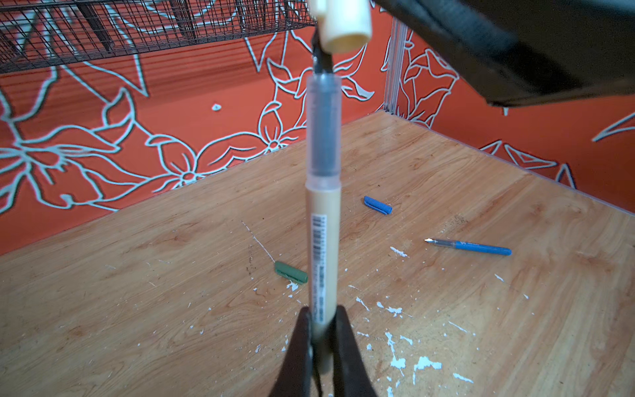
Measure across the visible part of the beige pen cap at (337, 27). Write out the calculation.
Actual span: about 1.3 cm
Endpoints: (317, 27), (371, 27)
Span in pixels = 371 - 317 = 54 px
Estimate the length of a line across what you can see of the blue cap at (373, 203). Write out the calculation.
Actual span: about 5.7 cm
Endpoints: (363, 199), (391, 212)
Span in pixels = sqrt((391 - 363)^2 + (212 - 199)^2) = 31 px
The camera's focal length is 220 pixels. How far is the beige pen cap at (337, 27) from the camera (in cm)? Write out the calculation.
Depth = focal length * actual span / span in pixels = 220 * 1.3 / 54 = 5.3 cm
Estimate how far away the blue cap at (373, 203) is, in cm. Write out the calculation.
Depth = focal length * actual span / span in pixels = 220 * 5.7 / 31 = 40.5 cm
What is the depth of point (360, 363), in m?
0.065
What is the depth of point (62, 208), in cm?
45.2
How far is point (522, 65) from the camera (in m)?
0.067
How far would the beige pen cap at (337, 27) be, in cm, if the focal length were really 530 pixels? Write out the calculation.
Depth = focal length * actual span / span in pixels = 530 * 1.3 / 54 = 12.8 cm
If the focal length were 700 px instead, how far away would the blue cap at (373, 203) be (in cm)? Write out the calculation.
Depth = focal length * actual span / span in pixels = 700 * 5.7 / 31 = 128.7 cm
